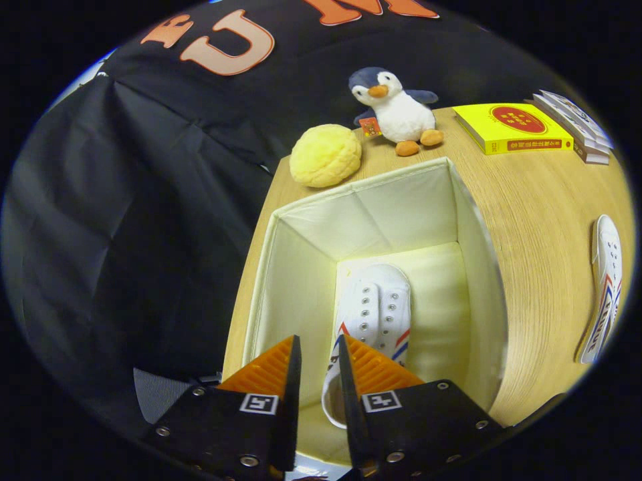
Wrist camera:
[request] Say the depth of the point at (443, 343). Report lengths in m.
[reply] 0.213 m
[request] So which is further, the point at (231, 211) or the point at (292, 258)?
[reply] The point at (231, 211)
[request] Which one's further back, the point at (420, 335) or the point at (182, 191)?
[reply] The point at (182, 191)
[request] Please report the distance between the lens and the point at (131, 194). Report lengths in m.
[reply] 0.566 m
